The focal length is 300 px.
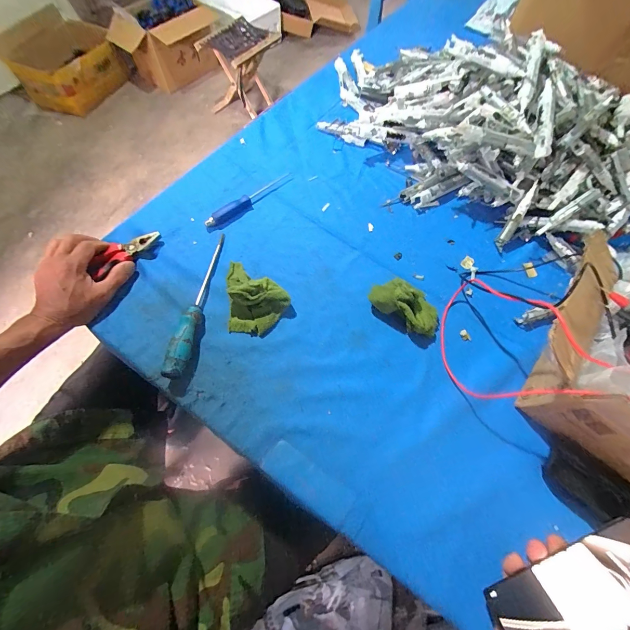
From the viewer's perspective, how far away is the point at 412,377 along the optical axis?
42.7cm

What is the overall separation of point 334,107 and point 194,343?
1.964 feet

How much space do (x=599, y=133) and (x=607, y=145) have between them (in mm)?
26

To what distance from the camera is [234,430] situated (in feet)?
1.287

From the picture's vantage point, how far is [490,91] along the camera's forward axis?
0.522 metres

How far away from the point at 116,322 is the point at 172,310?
8.1 cm

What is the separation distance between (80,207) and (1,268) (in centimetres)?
39.5

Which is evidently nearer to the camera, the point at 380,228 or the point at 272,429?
the point at 272,429

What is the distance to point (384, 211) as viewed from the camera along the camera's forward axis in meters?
0.554

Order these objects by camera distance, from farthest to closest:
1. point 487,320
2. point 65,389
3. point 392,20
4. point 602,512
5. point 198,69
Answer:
1. point 198,69
2. point 392,20
3. point 65,389
4. point 487,320
5. point 602,512

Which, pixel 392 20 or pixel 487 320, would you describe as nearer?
pixel 487 320

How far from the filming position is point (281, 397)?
0.412m

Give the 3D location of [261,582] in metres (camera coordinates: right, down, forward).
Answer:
(-0.077, 0.384, 0.436)

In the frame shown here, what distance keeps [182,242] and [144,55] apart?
6.334 feet

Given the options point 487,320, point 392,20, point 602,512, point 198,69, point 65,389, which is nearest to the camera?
point 602,512

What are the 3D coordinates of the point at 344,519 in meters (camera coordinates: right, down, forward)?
(0.034, 0.237, 0.352)

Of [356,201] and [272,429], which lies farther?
[356,201]

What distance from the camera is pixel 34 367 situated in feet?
3.319

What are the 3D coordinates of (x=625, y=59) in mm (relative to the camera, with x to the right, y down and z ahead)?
(622, -513, 609)

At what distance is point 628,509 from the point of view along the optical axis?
32.9 cm

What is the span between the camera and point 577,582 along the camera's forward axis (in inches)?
10.84

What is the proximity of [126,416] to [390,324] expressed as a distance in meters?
0.480

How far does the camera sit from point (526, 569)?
309 mm
